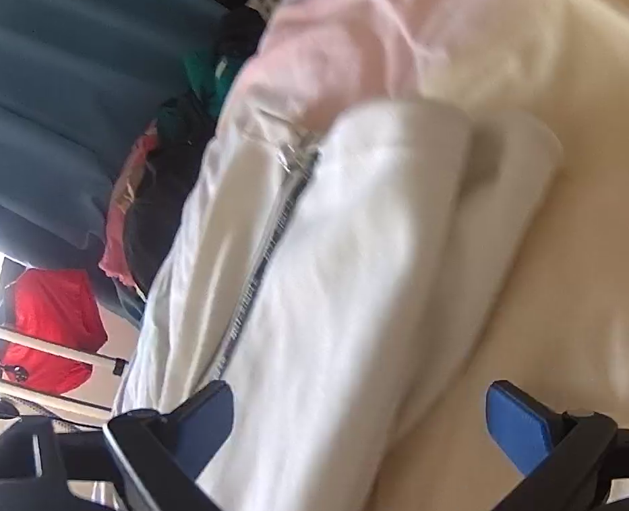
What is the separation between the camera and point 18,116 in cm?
118.8

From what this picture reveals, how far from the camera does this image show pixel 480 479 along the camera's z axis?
149 mm

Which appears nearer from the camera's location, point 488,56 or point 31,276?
point 488,56

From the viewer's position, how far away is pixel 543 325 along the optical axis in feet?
0.496

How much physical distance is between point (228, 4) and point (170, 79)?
269 mm

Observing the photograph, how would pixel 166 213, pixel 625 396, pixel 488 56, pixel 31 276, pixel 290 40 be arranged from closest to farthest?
pixel 625 396
pixel 488 56
pixel 290 40
pixel 166 213
pixel 31 276

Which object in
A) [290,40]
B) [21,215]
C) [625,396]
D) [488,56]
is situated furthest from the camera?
[21,215]

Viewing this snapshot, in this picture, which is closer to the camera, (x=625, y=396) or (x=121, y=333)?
(x=625, y=396)

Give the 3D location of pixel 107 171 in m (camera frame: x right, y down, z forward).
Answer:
(-0.584, -0.237, 1.321)

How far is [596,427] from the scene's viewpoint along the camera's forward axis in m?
0.078

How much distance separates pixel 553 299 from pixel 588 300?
0.013m

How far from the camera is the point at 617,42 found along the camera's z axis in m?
0.154

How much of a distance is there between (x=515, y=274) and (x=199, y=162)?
0.853 metres

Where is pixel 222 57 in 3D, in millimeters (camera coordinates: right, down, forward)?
(-197, -409, 977)

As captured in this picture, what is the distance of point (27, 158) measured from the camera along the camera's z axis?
1219 mm

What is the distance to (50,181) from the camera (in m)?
1.254

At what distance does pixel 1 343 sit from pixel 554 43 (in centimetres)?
130.2

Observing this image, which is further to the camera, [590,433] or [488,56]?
[488,56]

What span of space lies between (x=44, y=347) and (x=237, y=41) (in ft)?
2.736

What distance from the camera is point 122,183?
1231 millimetres

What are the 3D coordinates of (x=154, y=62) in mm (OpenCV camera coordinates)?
(-453, -537, 1286)

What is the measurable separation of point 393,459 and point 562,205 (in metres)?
0.114

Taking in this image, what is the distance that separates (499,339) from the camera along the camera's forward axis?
16.3cm
